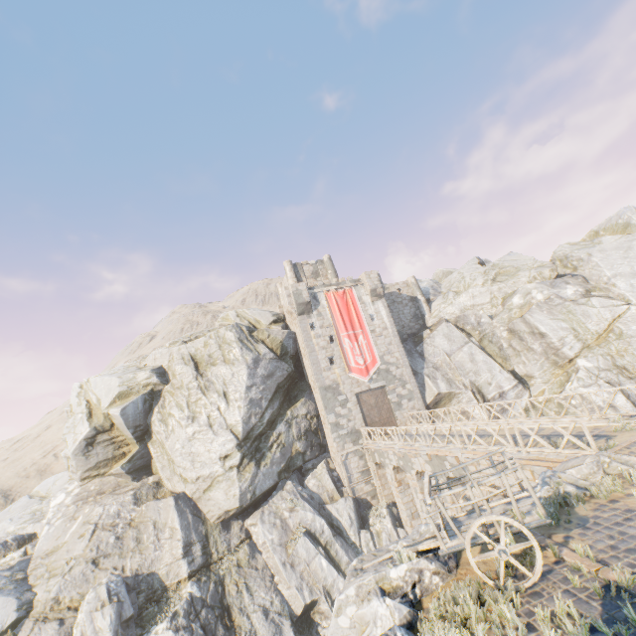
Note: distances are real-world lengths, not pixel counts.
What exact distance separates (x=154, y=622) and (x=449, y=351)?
94.8 ft

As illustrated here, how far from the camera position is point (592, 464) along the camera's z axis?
8.88m

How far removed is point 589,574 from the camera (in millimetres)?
5355

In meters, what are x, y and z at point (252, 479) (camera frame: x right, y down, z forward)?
(-4.60, 11.41, 22.47)

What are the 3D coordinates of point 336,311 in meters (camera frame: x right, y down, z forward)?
(1.68, -0.59, 29.12)

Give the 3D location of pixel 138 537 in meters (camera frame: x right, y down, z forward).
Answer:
(-11.53, 14.08, 20.44)

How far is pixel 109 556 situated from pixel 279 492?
35.3 feet

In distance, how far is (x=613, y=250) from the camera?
26719 millimetres

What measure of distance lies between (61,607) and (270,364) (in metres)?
18.2

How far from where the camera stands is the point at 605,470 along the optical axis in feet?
28.5

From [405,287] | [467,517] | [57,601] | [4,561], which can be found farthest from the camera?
[405,287]

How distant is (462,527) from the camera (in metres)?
6.59

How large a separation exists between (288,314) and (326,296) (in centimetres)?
389

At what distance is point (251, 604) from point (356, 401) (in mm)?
14618

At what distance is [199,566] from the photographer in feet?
63.2

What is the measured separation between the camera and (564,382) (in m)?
25.4

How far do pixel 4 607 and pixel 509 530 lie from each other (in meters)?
25.4

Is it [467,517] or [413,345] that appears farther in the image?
[413,345]

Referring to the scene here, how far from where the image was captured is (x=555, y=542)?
6379mm

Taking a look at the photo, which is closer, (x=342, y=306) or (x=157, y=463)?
(x=157, y=463)

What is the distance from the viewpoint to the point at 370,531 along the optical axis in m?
23.0

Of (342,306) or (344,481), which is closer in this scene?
(344,481)

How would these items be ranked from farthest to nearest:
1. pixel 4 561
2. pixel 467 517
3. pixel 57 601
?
pixel 4 561 > pixel 57 601 > pixel 467 517
